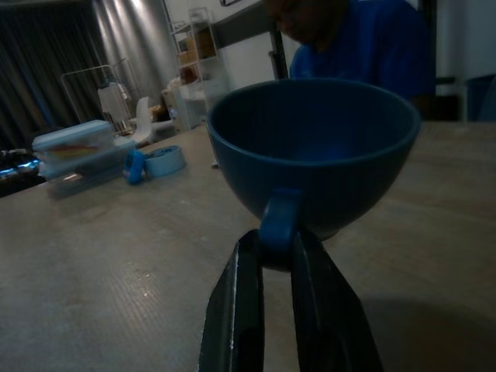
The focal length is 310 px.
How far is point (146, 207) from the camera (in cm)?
51.5
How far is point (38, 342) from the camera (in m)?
0.268
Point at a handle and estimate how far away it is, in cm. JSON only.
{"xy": [281, 215], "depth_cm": 10.4}
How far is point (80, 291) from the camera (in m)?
0.328
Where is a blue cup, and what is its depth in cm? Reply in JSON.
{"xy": [311, 151], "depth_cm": 19.8}
